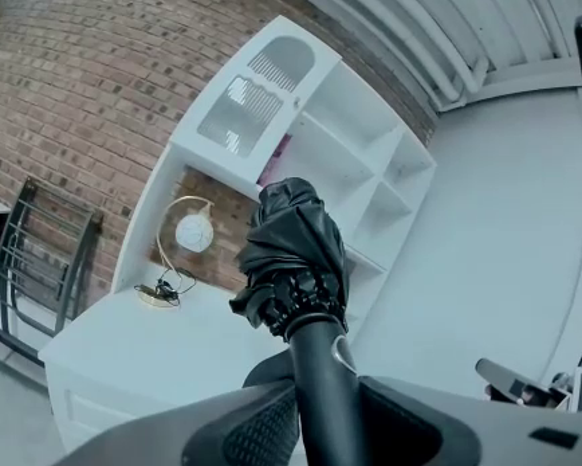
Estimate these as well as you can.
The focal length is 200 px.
closer one? the table at <146, 349> / the bunched canopy at <291, 258>
Tell me briefly.
the bunched canopy
closer one? the spot at <293, 339> / the spot at <302, 253>
Tell me briefly.
the spot at <293, 339>
closer one? the spot at <221, 345> / the spot at <191, 281>
Tell me briefly.
the spot at <221, 345>
